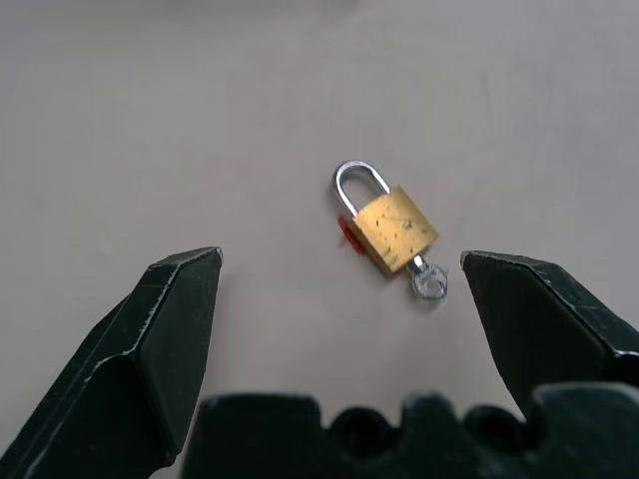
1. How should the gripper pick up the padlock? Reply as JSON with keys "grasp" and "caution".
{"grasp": "close the jaws on opposite sides of the brass body", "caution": "avoid bending the key sticking out of the bottom"}
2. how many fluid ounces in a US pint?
There are 16 US fluid ounces in a US pint.
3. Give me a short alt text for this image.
Small brass padlock with key between gripper jaws
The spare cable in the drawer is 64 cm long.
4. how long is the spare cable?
The spare cable is 64 cm long.
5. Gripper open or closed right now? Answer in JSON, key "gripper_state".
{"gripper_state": "open"}
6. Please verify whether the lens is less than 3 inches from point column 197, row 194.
No.
